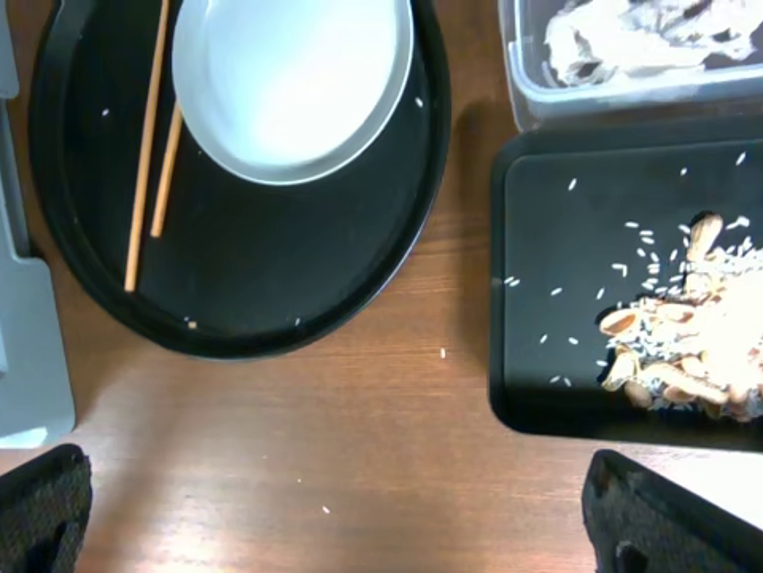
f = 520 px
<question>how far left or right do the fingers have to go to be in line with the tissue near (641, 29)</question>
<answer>Right by 17.1 centimeters</answer>
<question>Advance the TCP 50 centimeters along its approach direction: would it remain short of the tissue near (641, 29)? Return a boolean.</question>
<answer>False</answer>
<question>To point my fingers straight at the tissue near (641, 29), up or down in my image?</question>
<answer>Up</answer>
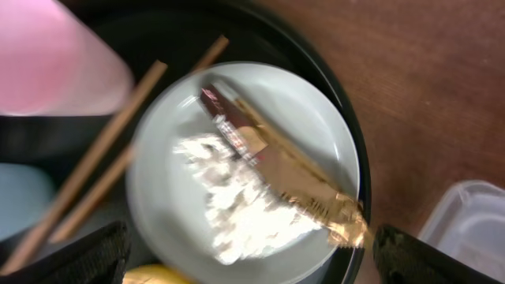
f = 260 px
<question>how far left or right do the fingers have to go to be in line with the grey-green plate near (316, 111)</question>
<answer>Right by 5.2 centimeters</answer>
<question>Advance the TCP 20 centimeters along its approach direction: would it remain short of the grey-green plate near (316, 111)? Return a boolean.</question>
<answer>False</answer>
